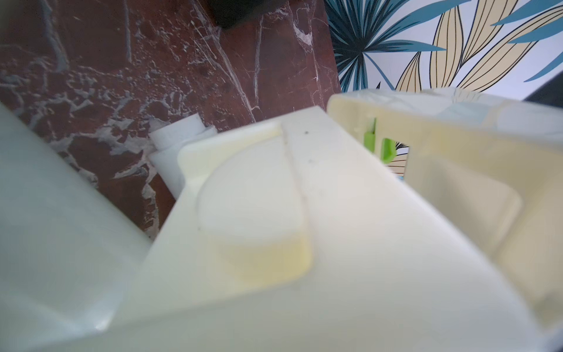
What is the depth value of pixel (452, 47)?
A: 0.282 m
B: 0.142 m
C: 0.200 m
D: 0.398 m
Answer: D
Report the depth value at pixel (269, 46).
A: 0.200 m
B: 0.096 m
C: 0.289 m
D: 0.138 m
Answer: C
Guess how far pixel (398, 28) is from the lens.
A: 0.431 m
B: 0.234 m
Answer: A
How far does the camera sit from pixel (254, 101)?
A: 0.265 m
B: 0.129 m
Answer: A
